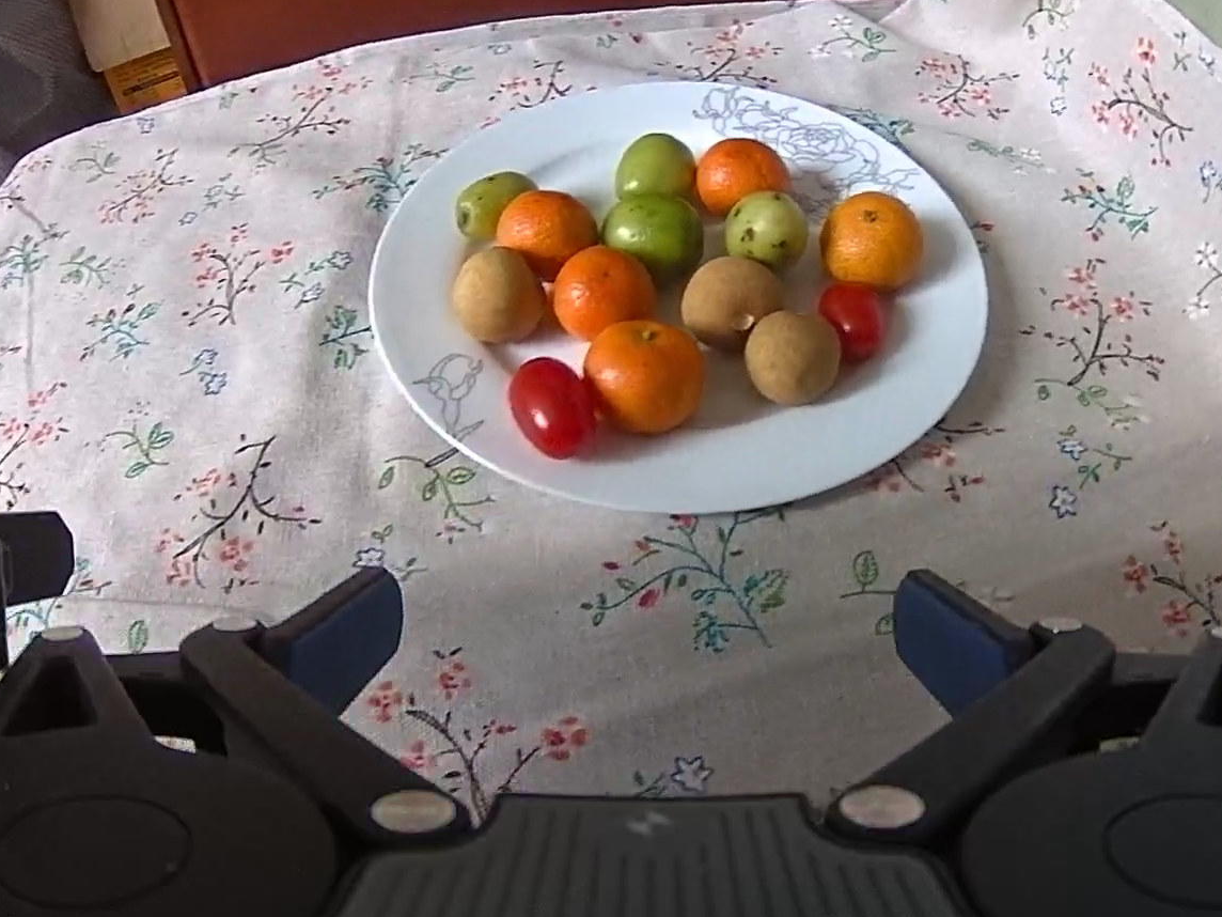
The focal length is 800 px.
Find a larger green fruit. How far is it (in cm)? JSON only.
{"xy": [659, 229], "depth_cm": 24.0}
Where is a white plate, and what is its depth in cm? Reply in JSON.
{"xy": [749, 450], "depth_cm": 21.1}
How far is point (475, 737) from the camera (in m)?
0.17
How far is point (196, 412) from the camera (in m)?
0.24
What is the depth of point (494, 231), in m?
0.26
